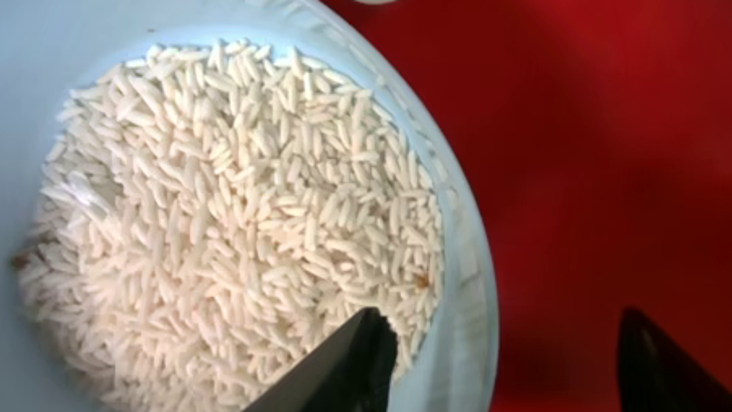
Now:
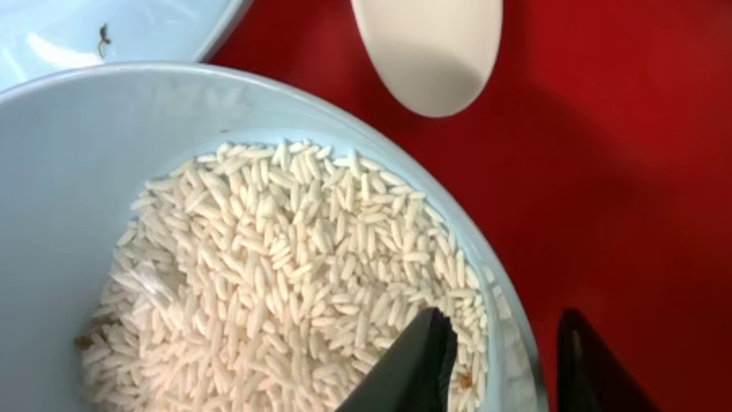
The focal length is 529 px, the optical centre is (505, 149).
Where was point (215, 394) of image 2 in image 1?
[161, 304]
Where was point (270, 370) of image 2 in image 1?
[217, 275]
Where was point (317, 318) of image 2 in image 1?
[263, 221]
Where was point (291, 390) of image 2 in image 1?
[240, 294]
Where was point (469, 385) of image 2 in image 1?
[426, 285]
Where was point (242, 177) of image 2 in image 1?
[176, 81]
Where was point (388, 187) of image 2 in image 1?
[333, 86]
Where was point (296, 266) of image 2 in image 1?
[238, 170]
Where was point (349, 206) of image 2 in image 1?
[292, 108]
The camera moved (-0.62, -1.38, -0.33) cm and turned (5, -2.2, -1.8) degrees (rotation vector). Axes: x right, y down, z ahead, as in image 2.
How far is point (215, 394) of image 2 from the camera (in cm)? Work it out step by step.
Same point in image 1: (161, 304)
Lens distortion: small
Without the rotation = (161, 304) rotated by (-5, 2.2, 1.8) degrees = (175, 340)
Shift in y = 340 - 394 = -54 px
Pixels from centre = 340 - 149 = 191 px
Depth = (focal length * move down - pixels from centre * move ahead) / shift = (529 * (-1.38) - 191 * (-0.33)) / (-54) = (-730.02 - (-63.03)) / (-54) = -666.99 / (-54) = 12.4 cm
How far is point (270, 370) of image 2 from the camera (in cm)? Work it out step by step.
Same point in image 1: (217, 275)
Lens distortion: small
Without the rotation = (217, 275) rotated by (-5, 2.2, 1.8) degrees = (232, 313)
Shift in y = 313 - 370 = -57 px
Pixels from centre = 313 - 149 = 164 px
Depth = (focal length * move down - pixels from centre * move ahead) / shift = (529 * (-1.38) - 164 * (-0.33)) / (-57) = (-730.02 - (-54.12)) / (-57) = -675.9 / (-57) = 11.9 cm
